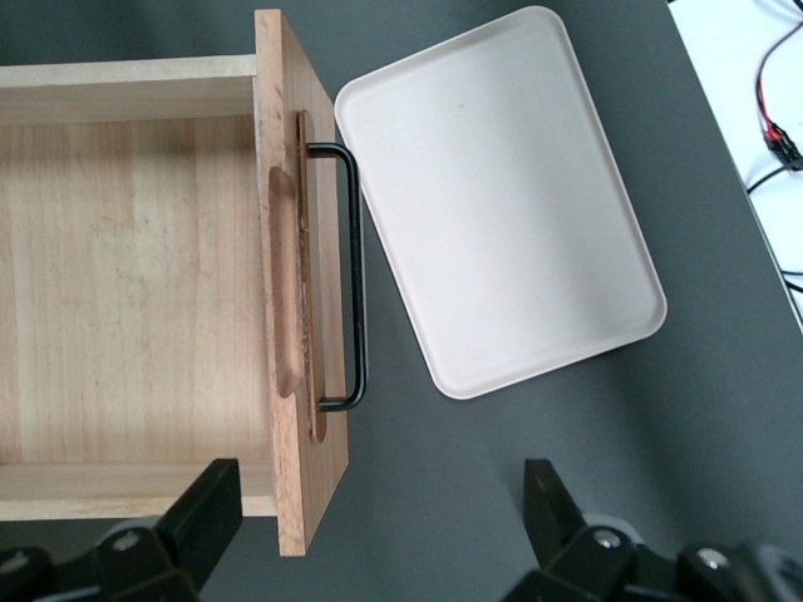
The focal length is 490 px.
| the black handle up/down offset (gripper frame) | 12.6 cm up |
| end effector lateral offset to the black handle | 4.4 cm to the left |
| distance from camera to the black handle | 29.1 cm |
